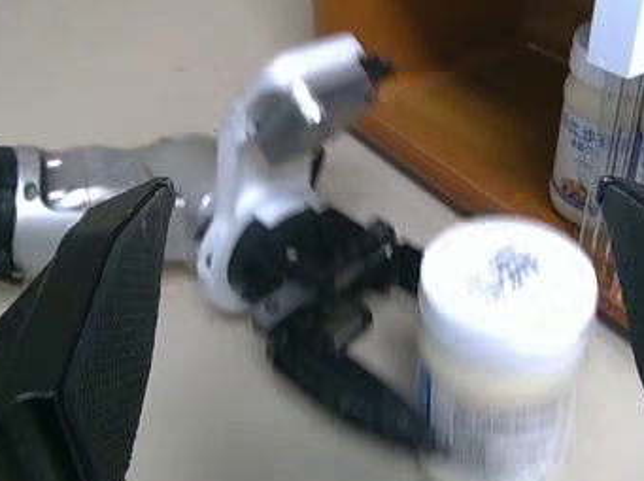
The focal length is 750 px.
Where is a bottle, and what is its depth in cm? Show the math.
Position in the image: (508, 285)
Edge pixels: (420, 364), (578, 364)
Size in pixels = 578 - 420 = 158 px
True size ≈ 4.6 cm
Distance from the camera = focal length * true size / size in pixels = 750 * 4.6 / 158 = 21.8 cm
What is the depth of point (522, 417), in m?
0.218
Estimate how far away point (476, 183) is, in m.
0.346
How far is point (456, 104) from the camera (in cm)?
41.3
